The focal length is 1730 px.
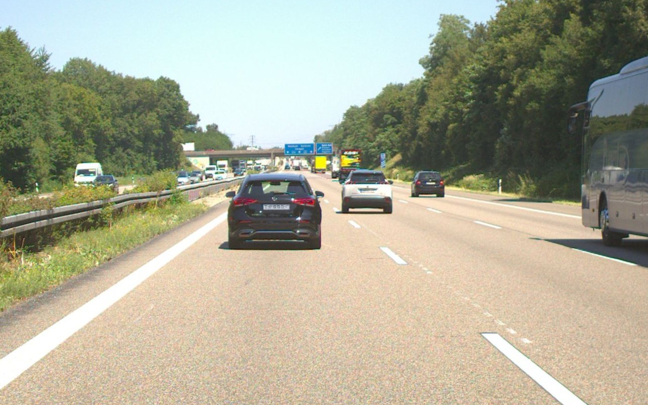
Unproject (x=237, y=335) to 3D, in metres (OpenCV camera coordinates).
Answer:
(-0.79, 1.21, 15.76)

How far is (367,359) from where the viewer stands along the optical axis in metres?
14.1

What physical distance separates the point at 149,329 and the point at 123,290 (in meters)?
4.86

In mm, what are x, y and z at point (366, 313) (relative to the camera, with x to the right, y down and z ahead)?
(450, 1157, 18190)

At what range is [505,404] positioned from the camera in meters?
11.4

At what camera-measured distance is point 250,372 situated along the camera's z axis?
43.0ft

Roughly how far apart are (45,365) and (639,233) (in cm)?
2115

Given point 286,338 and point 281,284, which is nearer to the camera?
point 286,338

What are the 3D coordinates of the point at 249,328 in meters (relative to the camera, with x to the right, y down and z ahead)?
(-0.71, 1.19, 16.42)

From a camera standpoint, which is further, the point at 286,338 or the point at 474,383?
the point at 286,338

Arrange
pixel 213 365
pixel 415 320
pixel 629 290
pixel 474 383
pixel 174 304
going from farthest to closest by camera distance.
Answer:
1. pixel 629 290
2. pixel 174 304
3. pixel 415 320
4. pixel 213 365
5. pixel 474 383

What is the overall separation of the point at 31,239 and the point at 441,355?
1618 centimetres

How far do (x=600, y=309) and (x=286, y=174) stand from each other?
13.1 meters

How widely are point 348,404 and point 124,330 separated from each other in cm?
535

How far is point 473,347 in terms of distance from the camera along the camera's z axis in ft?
48.8

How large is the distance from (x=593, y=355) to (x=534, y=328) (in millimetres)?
2234

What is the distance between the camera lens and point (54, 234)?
1229 inches

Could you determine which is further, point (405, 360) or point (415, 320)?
point (415, 320)

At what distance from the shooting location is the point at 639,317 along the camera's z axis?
17910 mm

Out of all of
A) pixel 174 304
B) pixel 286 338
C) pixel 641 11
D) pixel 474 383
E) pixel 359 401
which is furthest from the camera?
pixel 641 11

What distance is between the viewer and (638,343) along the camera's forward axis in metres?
15.4

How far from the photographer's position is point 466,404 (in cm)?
1133

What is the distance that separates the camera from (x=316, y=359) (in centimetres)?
1387
